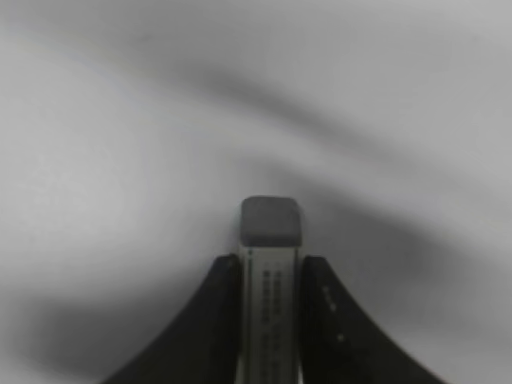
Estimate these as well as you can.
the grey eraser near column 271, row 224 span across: 15 mm
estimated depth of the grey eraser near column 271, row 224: 119 mm
